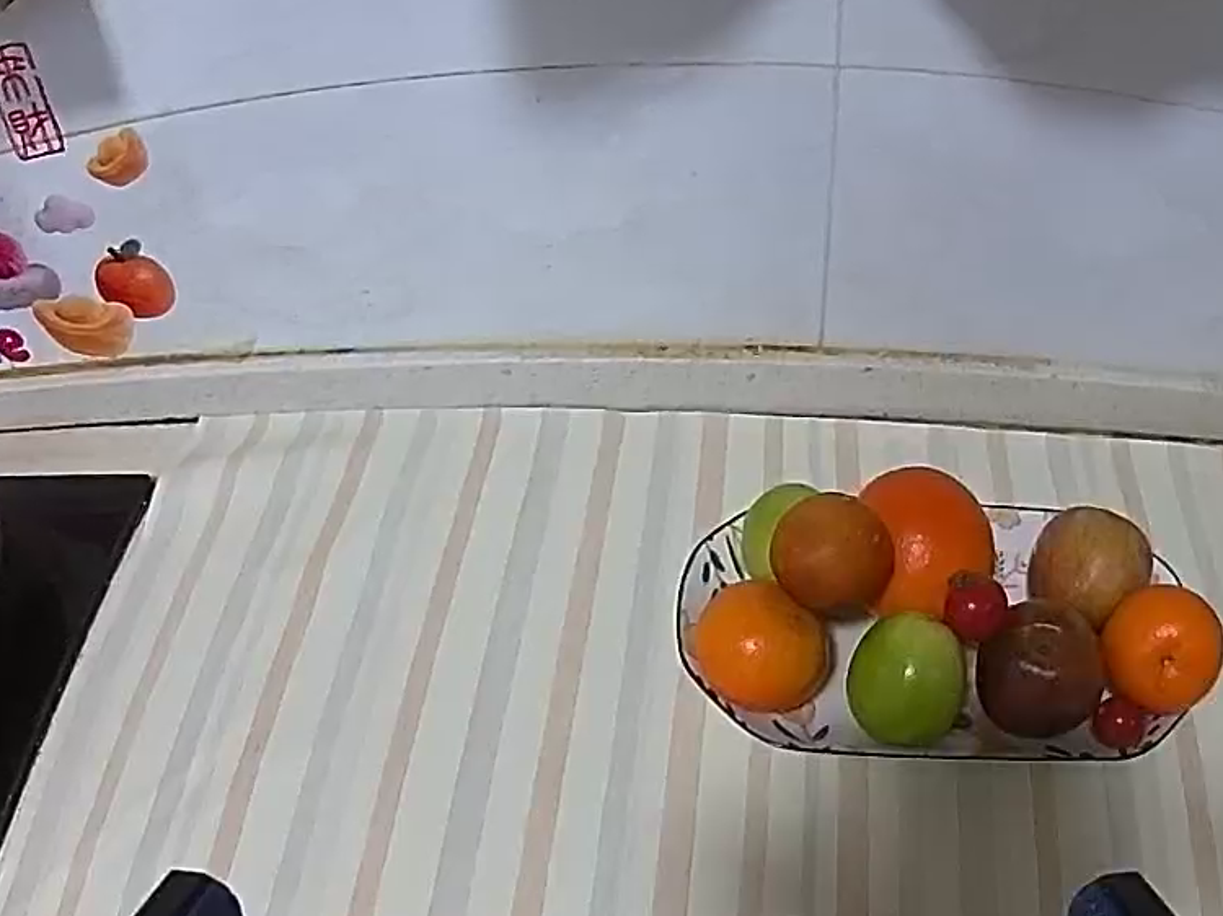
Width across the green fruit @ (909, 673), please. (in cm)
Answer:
Roughly 5.5 centimetres.
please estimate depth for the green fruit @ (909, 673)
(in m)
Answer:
Approximately 0.437 metres.
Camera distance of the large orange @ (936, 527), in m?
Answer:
I'd say 0.468 metres.
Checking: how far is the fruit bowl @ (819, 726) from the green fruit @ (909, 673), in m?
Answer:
About 0.059 metres, straight-line.
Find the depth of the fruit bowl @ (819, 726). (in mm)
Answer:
It's about 476 millimetres away.
